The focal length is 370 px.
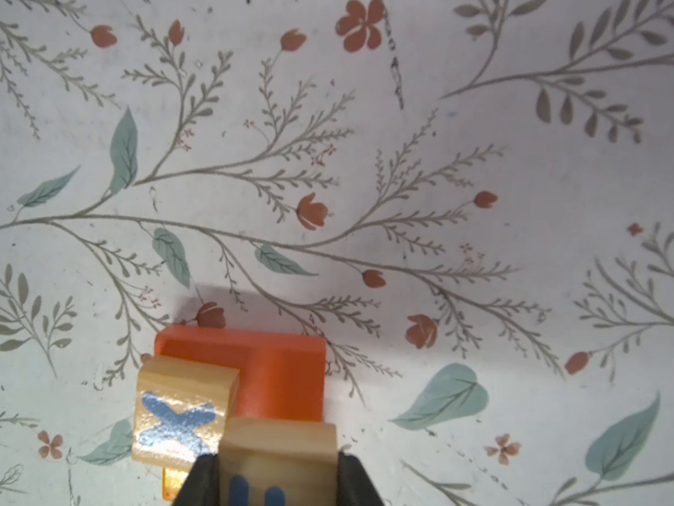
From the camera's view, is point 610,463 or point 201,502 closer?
point 201,502

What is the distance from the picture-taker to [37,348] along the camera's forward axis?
132mm

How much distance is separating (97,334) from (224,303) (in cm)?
5.4

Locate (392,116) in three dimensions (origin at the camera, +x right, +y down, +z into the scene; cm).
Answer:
(1.8, -4.3, 13.3)

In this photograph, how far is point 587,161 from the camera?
13.6cm

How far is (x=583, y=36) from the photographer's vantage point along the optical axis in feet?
0.438

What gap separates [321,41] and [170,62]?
0.178 feet

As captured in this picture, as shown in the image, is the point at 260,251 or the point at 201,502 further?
the point at 260,251

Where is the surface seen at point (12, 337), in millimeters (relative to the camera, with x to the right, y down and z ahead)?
(-133, 32, 132)

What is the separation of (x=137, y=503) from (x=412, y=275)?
140 mm

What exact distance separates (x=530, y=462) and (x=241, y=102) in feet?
0.522

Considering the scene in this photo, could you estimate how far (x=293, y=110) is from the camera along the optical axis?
0.131 m

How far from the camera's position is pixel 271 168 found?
132mm

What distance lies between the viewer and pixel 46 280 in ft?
0.429

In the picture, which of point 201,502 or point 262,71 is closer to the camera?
point 201,502

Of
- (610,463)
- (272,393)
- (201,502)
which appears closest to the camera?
(201,502)

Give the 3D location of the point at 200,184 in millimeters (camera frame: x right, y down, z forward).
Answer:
(-51, -24, 131)

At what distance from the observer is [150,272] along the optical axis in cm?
13.2

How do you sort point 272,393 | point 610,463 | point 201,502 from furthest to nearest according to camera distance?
point 610,463 → point 272,393 → point 201,502

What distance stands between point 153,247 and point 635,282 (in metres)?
0.168

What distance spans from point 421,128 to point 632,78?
65 mm

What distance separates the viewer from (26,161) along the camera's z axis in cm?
12.8

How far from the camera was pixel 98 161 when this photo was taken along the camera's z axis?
129mm
